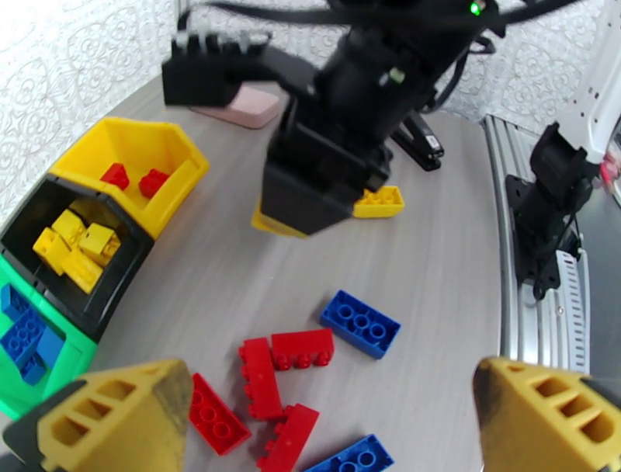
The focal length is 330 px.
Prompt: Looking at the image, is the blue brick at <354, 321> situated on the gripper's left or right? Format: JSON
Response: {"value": "right"}

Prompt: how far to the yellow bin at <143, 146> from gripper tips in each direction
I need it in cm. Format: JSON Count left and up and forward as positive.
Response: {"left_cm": 23.5, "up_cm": 1.2, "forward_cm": 30.7}

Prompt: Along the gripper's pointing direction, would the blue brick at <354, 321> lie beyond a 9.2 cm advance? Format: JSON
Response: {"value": true}

